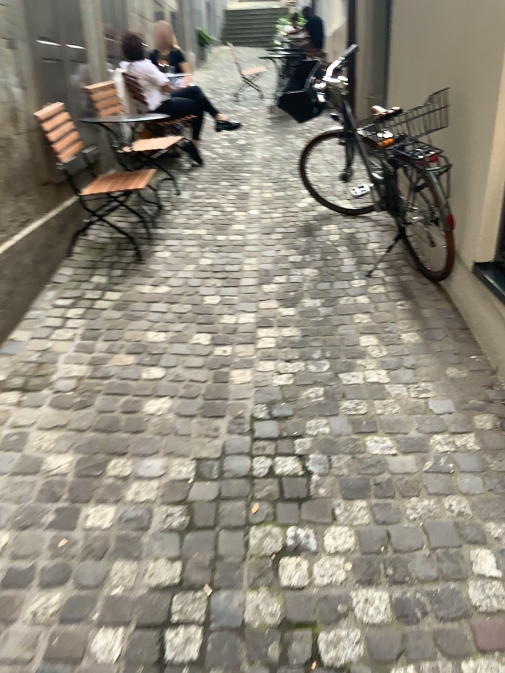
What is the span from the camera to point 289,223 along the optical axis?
13.5 ft

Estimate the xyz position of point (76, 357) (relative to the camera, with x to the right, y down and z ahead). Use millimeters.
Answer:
(-799, 130, 2576)

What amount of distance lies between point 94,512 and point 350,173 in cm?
287

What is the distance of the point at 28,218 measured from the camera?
3.00 metres

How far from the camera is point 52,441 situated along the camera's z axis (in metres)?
2.08

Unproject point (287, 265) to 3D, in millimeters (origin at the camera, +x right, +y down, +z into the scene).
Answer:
(218, -392, 3475)

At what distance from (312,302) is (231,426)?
1.08m

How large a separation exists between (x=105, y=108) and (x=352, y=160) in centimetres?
201

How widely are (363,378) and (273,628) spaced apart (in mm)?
1157

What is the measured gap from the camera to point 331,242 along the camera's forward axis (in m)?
3.76

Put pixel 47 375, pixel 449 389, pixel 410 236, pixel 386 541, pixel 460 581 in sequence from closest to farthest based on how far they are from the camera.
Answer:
pixel 460 581 → pixel 386 541 → pixel 449 389 → pixel 47 375 → pixel 410 236

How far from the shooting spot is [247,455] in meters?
2.03

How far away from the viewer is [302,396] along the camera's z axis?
7.57ft

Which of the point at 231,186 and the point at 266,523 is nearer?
the point at 266,523

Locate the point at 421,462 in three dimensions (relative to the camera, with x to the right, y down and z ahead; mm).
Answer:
(581, 458, 1933)

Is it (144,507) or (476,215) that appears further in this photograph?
(476,215)

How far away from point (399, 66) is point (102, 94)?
2.23m

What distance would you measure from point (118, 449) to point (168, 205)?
9.36ft

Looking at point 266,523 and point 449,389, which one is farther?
point 449,389

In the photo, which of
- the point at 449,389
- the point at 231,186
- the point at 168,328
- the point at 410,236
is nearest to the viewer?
the point at 449,389

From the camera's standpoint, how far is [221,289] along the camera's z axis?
126 inches

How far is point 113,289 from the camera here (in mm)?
3191

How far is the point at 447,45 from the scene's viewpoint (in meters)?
2.82
